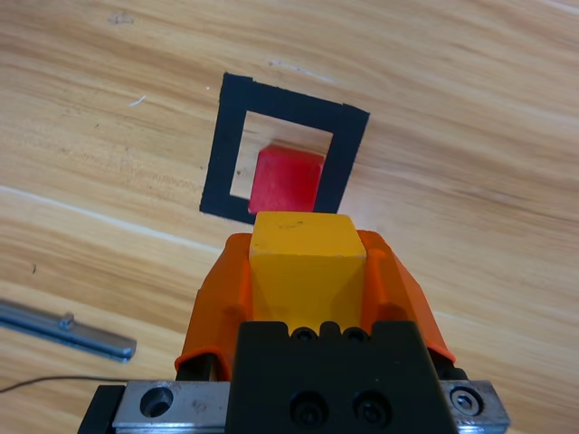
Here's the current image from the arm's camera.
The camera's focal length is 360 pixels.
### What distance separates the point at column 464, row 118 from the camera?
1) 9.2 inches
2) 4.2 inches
1

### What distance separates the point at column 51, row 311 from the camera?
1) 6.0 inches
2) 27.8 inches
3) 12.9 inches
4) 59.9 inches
3

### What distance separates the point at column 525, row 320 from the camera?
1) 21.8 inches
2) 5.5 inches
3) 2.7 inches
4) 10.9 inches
4

